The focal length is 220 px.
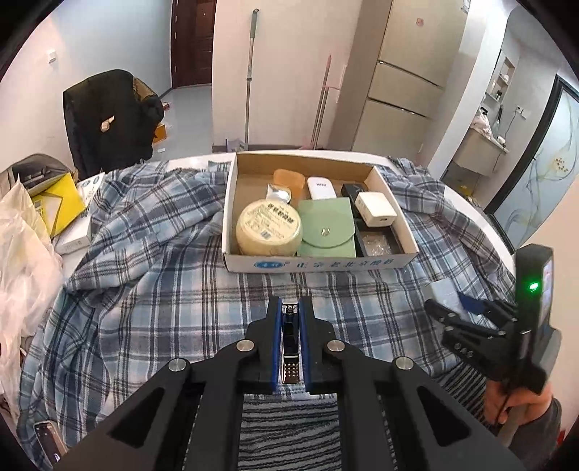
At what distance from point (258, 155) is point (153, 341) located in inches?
11.39

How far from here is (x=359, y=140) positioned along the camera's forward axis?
1250mm

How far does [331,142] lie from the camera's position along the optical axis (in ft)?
5.377

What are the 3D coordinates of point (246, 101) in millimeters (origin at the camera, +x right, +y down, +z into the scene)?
(-311, -1033, 1350)

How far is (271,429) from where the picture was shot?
14.0 centimetres

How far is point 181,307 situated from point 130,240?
114 mm

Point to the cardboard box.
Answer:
(318,262)

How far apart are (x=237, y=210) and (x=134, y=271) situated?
0.512ft

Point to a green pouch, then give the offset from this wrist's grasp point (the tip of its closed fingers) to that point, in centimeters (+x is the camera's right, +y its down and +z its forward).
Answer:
[328, 228], offset (4.8, -5.4, 14.2)

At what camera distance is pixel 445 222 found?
0.347 metres

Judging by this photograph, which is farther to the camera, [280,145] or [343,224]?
[280,145]

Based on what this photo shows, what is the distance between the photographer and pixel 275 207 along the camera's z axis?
0.246 meters

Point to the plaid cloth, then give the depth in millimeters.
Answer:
(152, 301), 211 millimeters

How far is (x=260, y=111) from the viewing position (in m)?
1.433

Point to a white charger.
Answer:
(375, 207)

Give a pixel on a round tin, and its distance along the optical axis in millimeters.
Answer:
(269, 227), 228 millimeters

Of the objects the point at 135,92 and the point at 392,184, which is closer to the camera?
the point at 392,184

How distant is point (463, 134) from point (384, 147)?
2.652 feet

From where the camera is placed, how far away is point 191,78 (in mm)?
2889

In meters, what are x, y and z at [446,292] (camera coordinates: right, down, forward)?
(0.193, 0.060, 0.220)

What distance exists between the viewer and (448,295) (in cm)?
21.9

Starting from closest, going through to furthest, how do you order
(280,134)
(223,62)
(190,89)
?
(223,62)
(280,134)
(190,89)
